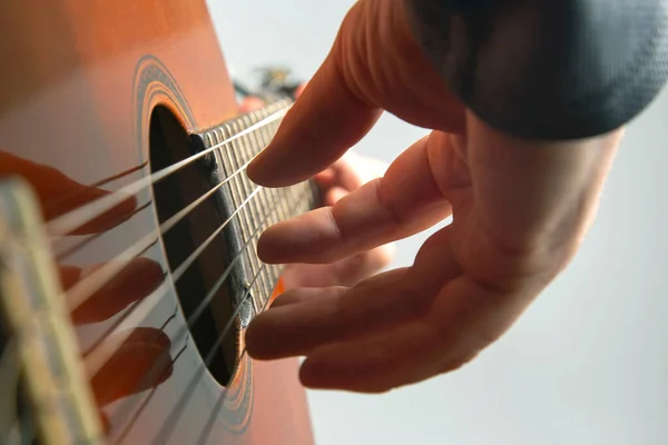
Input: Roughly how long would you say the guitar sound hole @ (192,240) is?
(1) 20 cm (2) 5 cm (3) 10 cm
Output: (3)
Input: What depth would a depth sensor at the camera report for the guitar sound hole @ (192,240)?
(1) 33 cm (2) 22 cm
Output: (1)
